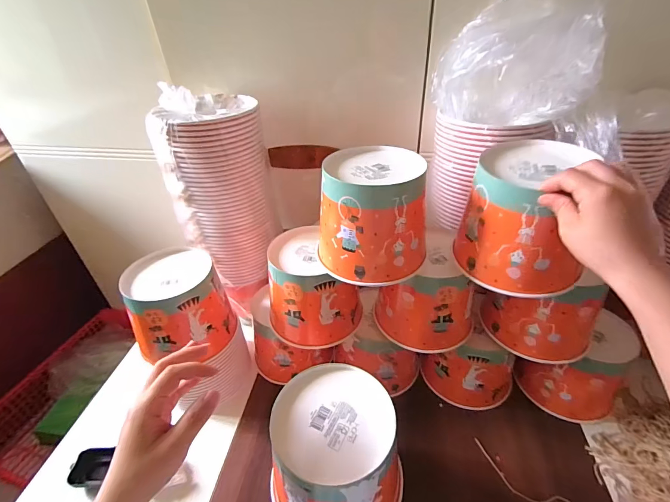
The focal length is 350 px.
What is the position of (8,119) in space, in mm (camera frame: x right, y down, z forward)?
(-1179, -473, 1246)

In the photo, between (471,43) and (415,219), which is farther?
(471,43)

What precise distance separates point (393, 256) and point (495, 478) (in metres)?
0.381

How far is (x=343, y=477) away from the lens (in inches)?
12.45

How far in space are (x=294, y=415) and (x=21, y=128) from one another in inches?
62.13

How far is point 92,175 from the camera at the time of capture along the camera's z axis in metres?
1.051

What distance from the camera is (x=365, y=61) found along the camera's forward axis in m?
0.886

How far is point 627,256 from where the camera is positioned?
0.919 feet

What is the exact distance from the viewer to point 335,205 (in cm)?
42.9

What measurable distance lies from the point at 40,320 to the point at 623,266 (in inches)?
54.17

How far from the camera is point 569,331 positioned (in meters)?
0.478

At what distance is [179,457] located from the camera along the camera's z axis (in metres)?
0.282

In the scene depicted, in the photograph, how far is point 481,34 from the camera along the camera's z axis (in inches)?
18.86

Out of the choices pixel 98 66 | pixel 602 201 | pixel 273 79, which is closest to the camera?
pixel 602 201

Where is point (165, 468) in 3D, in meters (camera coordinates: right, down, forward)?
(-0.136, 0.174, 0.276)

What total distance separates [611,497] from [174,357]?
624mm

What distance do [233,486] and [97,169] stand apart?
996mm

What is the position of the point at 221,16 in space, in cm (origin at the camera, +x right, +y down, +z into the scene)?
(-23.5, -48.5, 71.4)

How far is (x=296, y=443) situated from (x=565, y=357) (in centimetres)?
41.0

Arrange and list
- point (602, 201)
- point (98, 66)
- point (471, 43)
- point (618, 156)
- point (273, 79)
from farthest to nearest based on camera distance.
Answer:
point (98, 66), point (273, 79), point (471, 43), point (618, 156), point (602, 201)

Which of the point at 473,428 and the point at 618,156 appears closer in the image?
the point at 618,156

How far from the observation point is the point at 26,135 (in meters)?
1.337

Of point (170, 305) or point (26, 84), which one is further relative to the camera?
point (26, 84)
